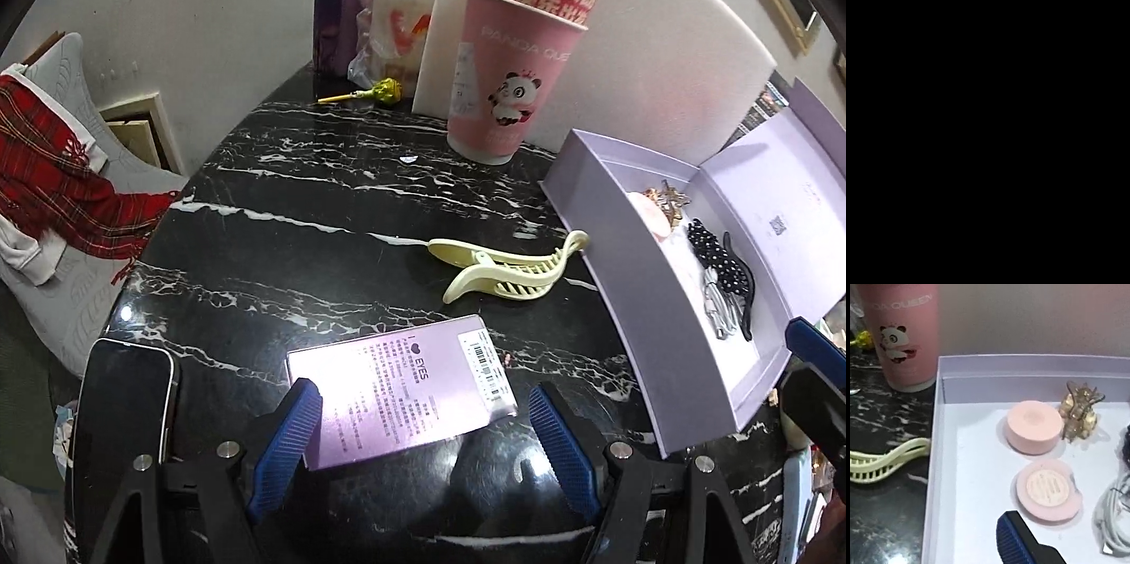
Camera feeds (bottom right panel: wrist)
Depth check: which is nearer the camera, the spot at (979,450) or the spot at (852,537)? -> the spot at (852,537)
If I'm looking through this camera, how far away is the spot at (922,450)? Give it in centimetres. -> 26.1 cm
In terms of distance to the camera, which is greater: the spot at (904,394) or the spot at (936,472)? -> the spot at (904,394)
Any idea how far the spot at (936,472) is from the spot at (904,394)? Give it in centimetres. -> 15.0 cm
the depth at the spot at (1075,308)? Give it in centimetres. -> 28.8 cm
